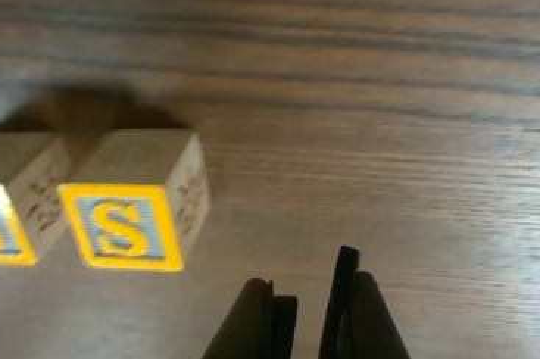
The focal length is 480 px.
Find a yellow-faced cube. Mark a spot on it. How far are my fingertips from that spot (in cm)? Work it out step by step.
Where the fingertips would meet: pixel (277, 306), depth ≈ 9.5 cm
Yellow-faced cube: pixel (137, 193), depth ≈ 12.6 cm
Ahead = object depth - fingertip depth = 12.6 - 9.5 = 3.1 cm
Right of the fingertips ≈ -3.7 cm
Down from the fingertips ≈ -1.8 cm
Distance = √(ahead² + right² + down²) = √(3.1² + (-3.7)² + (-1.8)²) = 5.2 cm
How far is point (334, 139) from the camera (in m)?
0.146
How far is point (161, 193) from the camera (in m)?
0.125
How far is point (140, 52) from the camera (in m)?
0.141
